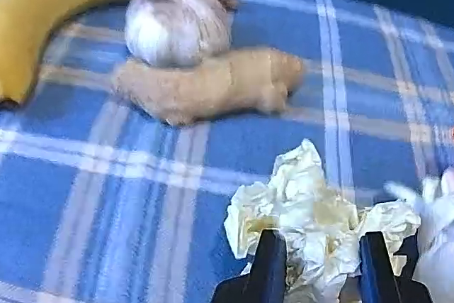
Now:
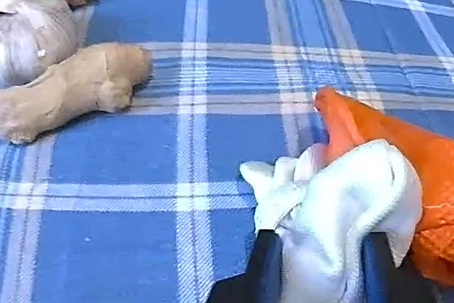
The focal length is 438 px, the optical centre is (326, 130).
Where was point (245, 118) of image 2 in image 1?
[381, 139]
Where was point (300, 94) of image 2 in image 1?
[425, 126]
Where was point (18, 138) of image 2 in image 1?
[174, 119]
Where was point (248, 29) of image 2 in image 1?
[374, 62]
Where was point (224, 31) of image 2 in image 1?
[355, 60]
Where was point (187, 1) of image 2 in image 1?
[320, 26]
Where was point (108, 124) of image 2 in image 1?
[261, 123]
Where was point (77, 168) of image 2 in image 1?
[233, 157]
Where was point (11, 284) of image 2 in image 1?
[165, 255]
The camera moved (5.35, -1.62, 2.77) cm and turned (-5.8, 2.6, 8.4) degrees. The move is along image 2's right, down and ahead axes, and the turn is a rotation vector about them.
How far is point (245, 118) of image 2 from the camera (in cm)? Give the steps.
In image 1: (381, 139)
Lens distortion: small
With the camera's turn undone = (381, 139) rotated by (5.8, -2.6, -8.4) degrees = (359, 88)
Parallax in x = 359 - 245 = 114 px
Pixels from centre = 359 - 326 = 33 px
Depth = (focal length * move right - pixels from centre * move ahead) / parallax = (438 * 5.35 - 33 * 2.77) / 114 = (2343.3 - 91.41) / 114 = 2251.89 / 114 = 19.8 cm
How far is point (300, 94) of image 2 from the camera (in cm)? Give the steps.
In image 1: (425, 126)
Lens distortion: small
With the camera's turn undone = (425, 126) rotated by (5.8, -2.6, -8.4) degrees = (400, 69)
Parallax in x = 400 - 300 = 100 px
Pixels from centre = 400 - 326 = 74 px
Depth = (focal length * move right - pixels from centre * move ahead) / parallax = (438 * 5.35 - 74 * 2.77) / 100 = (2343.3 - 204.98) / 100 = 2138.32 / 100 = 21.4 cm
